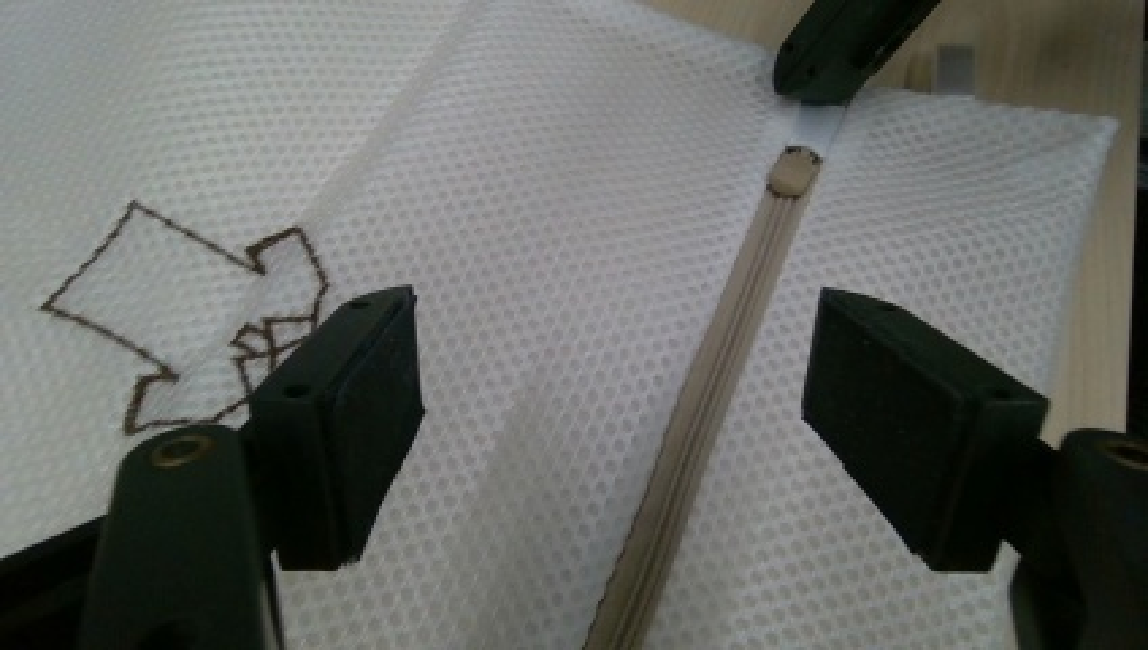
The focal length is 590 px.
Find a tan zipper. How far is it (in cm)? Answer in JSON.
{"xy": [626, 605], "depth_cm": 12.9}
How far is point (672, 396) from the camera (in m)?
0.149
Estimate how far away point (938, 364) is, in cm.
7.7
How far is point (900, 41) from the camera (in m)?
0.160
